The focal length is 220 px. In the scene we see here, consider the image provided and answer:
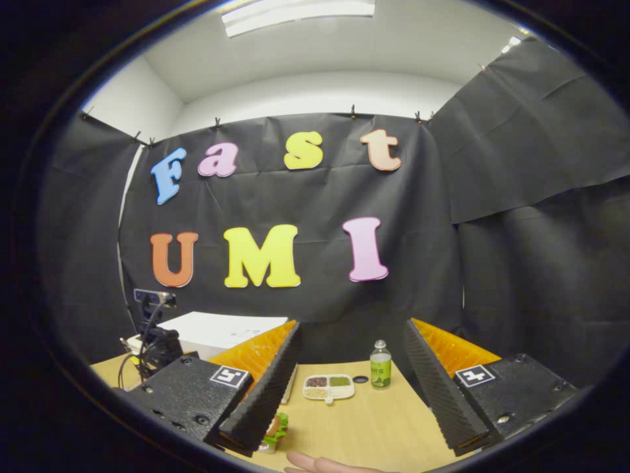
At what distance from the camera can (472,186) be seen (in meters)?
0.668

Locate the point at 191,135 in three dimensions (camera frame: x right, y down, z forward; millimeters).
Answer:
(-785, -689, 981)

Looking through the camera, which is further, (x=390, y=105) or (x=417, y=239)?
(x=390, y=105)

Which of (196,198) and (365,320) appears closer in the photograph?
(365,320)

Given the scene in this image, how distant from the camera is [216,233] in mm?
911

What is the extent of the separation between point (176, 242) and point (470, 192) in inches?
54.30

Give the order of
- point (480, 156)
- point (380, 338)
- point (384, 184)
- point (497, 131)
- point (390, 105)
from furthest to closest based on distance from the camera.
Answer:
point (390, 105), point (384, 184), point (380, 338), point (480, 156), point (497, 131)

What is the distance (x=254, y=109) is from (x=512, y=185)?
150.5 centimetres

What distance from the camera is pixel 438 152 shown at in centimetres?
89.0

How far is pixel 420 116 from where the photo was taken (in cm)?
105.5

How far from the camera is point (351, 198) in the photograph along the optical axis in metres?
0.903

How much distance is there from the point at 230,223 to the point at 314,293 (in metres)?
0.524

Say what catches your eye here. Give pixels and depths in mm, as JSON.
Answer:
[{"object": "divided dish", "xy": [329, 387], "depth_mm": 502}]

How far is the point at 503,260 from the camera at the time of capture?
509 millimetres

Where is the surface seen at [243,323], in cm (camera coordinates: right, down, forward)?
(-25.7, 33.4, 63.8)

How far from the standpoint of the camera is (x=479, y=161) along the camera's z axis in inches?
23.63

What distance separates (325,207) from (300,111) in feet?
2.614

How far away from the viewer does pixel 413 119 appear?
98.1 centimetres
